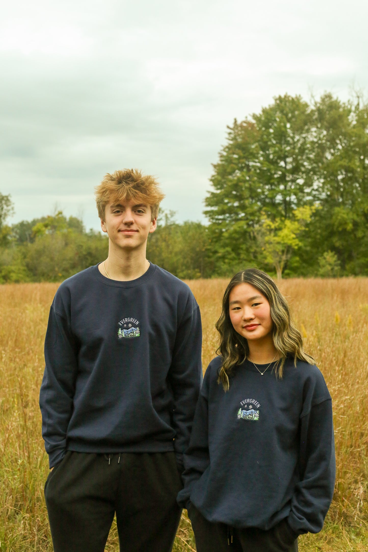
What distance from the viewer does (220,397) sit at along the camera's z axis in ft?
6.02

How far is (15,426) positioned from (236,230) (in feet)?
96.7

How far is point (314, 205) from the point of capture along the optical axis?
28.2m

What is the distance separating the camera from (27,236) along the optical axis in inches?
2046

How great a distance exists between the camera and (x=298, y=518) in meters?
1.60

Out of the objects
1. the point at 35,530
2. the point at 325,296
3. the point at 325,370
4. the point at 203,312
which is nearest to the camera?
the point at 35,530

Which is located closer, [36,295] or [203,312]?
[203,312]

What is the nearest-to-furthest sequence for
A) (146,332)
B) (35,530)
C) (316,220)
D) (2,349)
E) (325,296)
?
(146,332), (35,530), (2,349), (325,296), (316,220)

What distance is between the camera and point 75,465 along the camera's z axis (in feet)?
5.92

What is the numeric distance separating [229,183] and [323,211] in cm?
733

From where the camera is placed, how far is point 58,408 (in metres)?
1.87

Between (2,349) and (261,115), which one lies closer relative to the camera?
(2,349)

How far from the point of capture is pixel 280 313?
1.86 metres

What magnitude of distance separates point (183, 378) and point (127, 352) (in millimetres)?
279

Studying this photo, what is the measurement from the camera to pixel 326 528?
278cm

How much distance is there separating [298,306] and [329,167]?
90.6ft

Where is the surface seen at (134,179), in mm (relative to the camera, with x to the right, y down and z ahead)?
(-208, -406, 1915)

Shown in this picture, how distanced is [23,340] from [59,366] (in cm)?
398

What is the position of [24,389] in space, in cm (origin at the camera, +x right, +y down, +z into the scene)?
(-142, 101, 408)

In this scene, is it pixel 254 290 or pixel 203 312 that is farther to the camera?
pixel 203 312

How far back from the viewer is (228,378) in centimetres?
185

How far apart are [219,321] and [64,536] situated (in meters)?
1.05

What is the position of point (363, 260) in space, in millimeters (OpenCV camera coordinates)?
(12482, -1092, 31906)
